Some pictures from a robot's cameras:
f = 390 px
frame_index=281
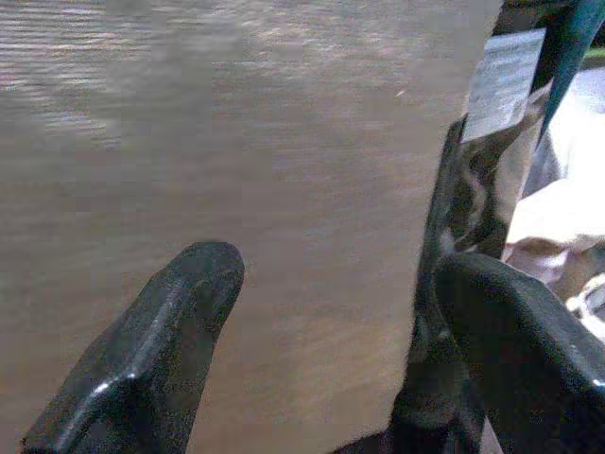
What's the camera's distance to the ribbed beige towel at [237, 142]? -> 14.5 centimeters
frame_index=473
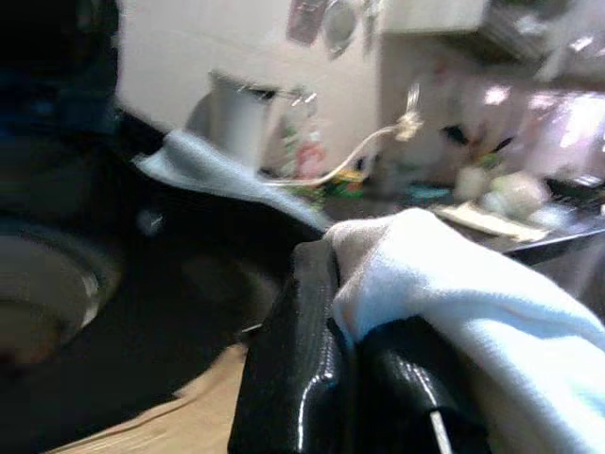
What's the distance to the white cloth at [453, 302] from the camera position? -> 6.1 centimeters
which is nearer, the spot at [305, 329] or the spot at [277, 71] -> The spot at [305, 329]
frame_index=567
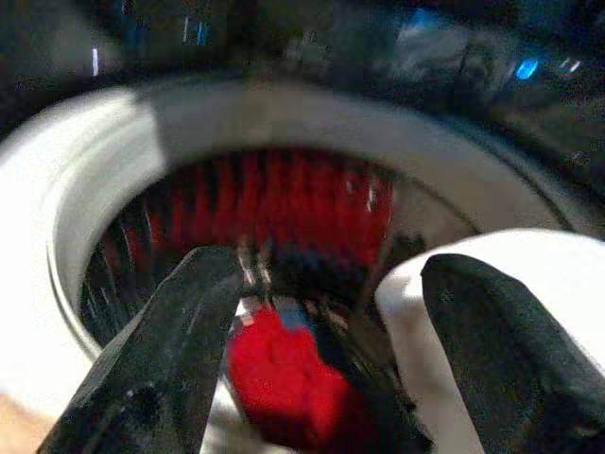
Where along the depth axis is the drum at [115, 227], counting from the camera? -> 41.6 centimeters
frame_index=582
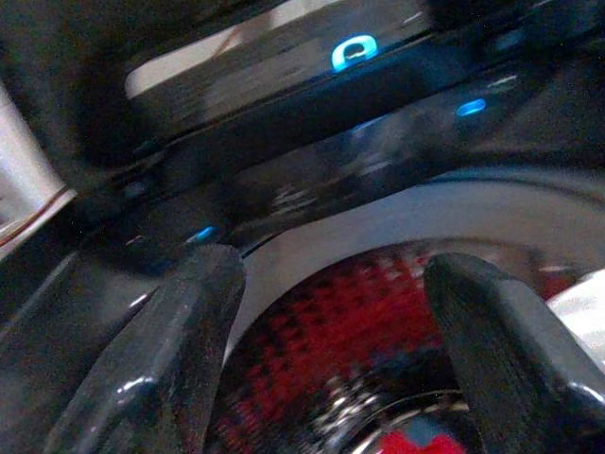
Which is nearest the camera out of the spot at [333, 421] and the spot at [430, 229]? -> The spot at [430, 229]
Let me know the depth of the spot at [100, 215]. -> 39.7 centimeters
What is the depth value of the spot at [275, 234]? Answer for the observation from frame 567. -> 66.0 centimeters
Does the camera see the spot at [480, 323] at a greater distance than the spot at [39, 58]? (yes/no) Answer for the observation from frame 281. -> No
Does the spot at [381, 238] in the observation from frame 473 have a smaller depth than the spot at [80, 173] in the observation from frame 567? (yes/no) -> Yes
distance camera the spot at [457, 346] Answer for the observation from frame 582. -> 8.8 centimeters
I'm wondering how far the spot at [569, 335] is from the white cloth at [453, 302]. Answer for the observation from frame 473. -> 2.0 centimeters
